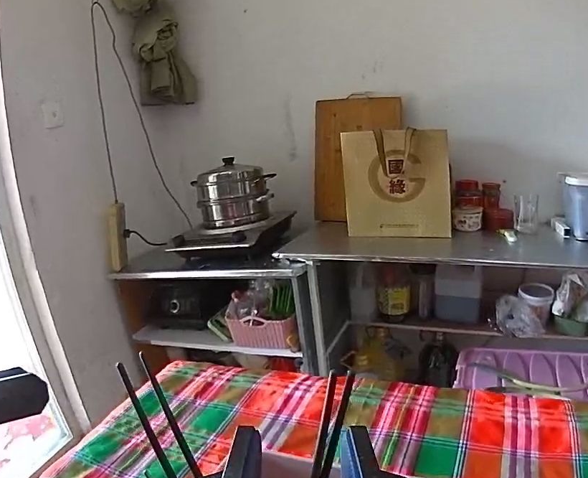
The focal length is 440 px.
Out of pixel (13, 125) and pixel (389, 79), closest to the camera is pixel (13, 125).
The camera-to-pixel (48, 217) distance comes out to 1.25 m.
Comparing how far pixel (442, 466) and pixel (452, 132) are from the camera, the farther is pixel (452, 132).
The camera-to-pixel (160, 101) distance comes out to 1.68 m.
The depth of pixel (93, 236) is 1.41 m.
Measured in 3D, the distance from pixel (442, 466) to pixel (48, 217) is 1.31 m.
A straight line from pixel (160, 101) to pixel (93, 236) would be 0.62 m long.
